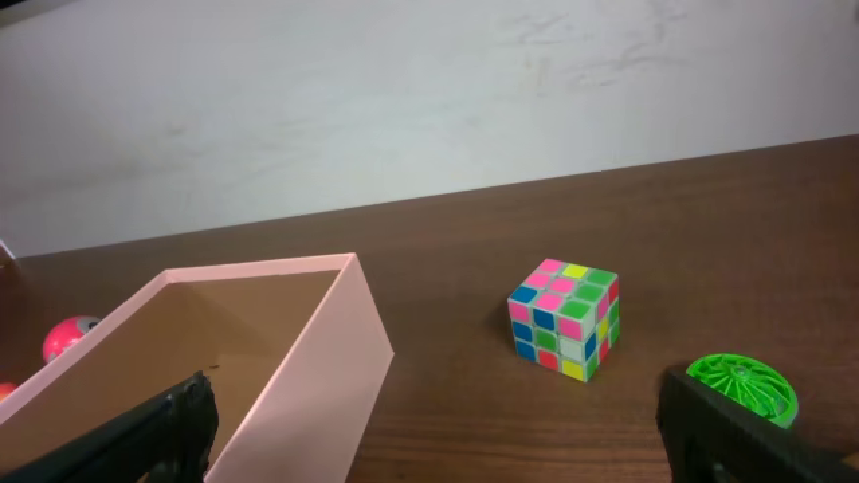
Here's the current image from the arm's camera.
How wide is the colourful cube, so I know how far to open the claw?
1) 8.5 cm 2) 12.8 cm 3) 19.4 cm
1
